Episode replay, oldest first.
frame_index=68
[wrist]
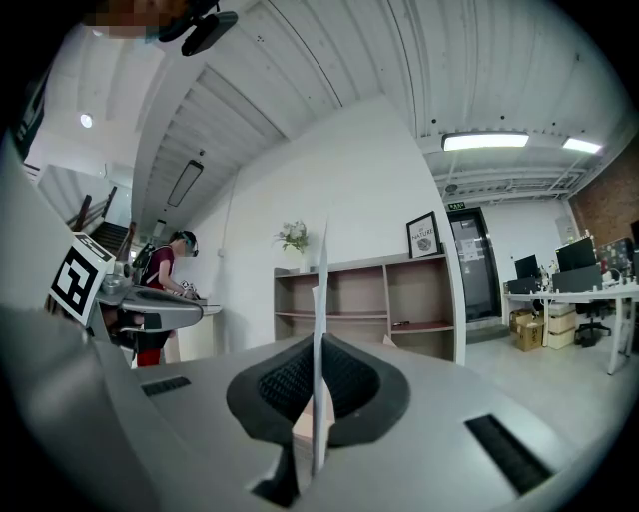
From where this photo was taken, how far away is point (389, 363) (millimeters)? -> 63
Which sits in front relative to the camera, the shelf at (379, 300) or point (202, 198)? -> shelf at (379, 300)
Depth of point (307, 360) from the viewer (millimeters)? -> 85
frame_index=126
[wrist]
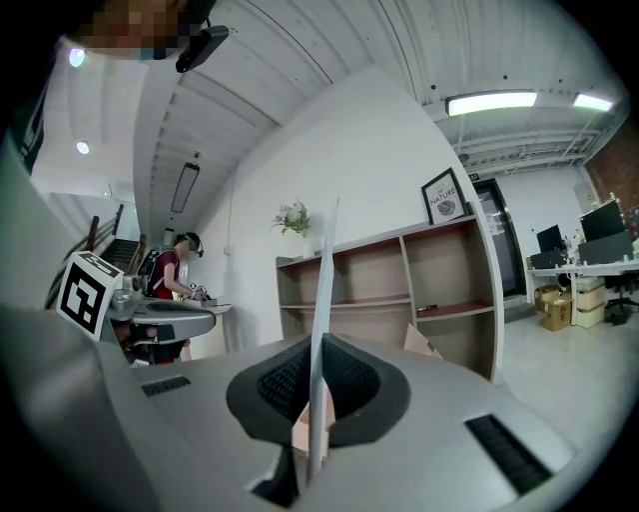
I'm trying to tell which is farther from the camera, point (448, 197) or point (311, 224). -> point (311, 224)
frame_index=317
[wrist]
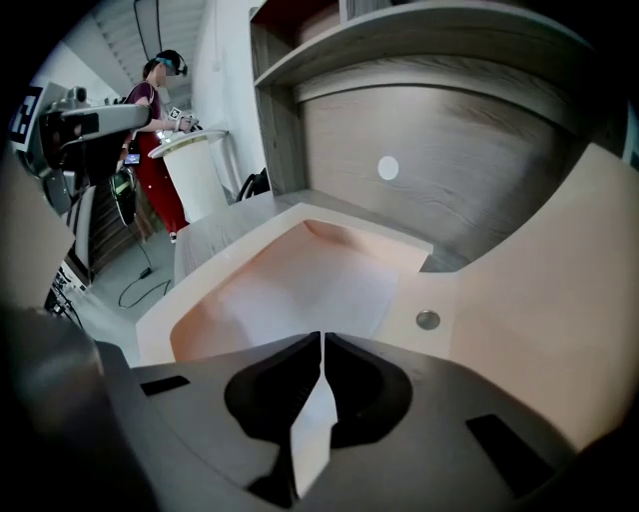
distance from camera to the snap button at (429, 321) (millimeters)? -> 153
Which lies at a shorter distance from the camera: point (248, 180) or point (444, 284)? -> point (444, 284)
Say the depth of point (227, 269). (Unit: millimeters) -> 171
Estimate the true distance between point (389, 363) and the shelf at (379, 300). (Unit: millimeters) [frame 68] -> 736
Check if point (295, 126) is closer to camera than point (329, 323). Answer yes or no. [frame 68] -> no
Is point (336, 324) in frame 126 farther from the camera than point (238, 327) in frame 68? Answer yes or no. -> no
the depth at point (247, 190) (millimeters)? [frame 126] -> 1470
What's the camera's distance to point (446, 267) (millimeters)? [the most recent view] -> 235
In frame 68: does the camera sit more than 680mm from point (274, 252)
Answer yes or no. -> yes
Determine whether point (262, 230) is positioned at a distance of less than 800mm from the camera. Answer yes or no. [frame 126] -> no
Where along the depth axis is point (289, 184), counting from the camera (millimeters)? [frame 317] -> 491
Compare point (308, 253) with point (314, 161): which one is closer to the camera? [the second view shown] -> point (308, 253)
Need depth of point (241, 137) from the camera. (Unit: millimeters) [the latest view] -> 763
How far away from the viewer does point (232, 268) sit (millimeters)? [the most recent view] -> 172
